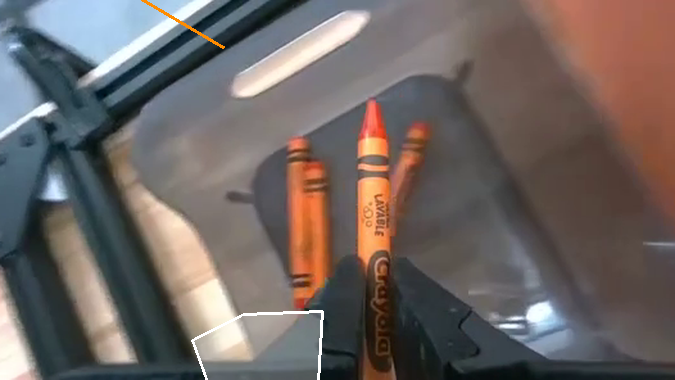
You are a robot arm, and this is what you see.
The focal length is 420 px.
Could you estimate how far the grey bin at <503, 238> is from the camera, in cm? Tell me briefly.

Looks like 19.3 cm.

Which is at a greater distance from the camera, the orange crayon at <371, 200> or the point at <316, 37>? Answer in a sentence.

The point at <316, 37> is the farther one.

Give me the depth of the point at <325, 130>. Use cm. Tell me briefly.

Somewhere near 21.7 cm.

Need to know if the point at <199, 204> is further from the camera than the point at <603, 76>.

Yes.

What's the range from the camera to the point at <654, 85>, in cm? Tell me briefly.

Roughly 18.5 cm.

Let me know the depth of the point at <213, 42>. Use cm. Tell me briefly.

Close to 22.1 cm.

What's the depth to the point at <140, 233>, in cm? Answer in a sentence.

The depth is 22.6 cm.

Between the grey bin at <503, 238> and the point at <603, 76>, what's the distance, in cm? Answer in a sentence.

I get 8.6 cm.

